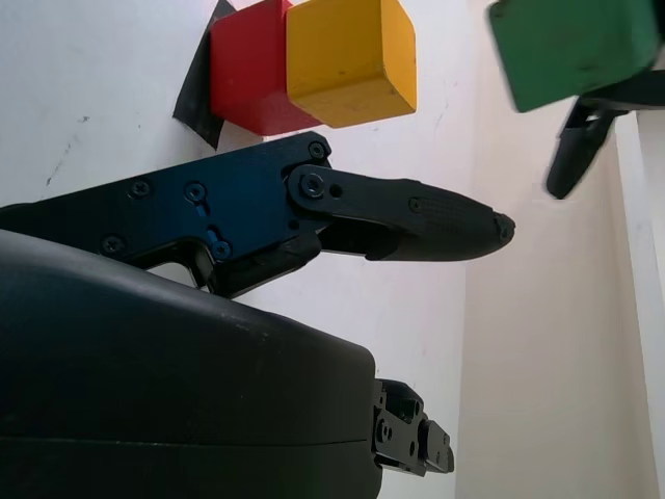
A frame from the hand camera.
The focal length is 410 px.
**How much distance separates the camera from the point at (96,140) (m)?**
0.157 m

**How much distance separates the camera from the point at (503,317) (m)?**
0.546 m

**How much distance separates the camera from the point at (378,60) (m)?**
0.162 m

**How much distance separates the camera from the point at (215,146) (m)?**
0.208 m

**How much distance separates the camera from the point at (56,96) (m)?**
0.147 m

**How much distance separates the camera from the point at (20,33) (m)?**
0.140 m

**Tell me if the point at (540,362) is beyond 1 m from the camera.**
No

